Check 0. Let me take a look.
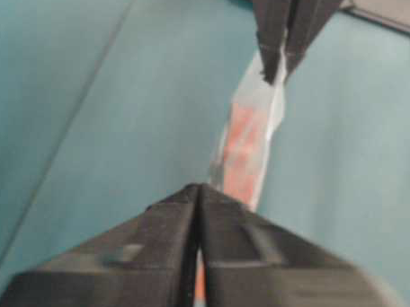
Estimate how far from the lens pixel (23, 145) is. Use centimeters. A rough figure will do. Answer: 49
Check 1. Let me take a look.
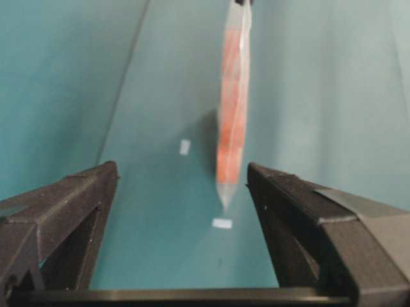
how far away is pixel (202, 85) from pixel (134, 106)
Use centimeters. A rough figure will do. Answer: 8
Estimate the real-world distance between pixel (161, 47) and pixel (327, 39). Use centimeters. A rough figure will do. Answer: 22
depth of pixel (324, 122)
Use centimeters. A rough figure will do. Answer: 46
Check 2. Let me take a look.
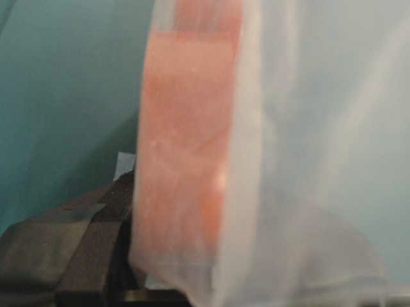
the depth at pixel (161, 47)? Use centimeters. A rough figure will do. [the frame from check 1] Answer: 52
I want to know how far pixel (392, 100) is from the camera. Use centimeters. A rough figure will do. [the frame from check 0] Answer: 67
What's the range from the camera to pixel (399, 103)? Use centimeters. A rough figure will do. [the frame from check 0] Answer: 66
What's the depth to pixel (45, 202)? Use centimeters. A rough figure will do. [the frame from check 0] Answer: 46
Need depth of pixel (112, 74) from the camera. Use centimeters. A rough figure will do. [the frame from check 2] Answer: 21
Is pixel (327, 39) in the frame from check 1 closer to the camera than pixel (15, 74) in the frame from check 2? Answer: No.
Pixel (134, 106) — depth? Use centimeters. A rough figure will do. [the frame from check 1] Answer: 46
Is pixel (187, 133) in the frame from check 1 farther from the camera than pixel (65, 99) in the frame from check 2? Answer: Yes.
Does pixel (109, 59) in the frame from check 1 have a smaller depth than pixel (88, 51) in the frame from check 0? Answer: Yes.
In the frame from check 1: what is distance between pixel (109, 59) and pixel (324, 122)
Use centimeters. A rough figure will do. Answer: 27
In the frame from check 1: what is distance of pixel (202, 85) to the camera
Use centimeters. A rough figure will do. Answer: 48
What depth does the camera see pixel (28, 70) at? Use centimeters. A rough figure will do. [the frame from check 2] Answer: 21
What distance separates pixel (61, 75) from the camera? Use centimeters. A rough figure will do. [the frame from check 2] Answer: 21
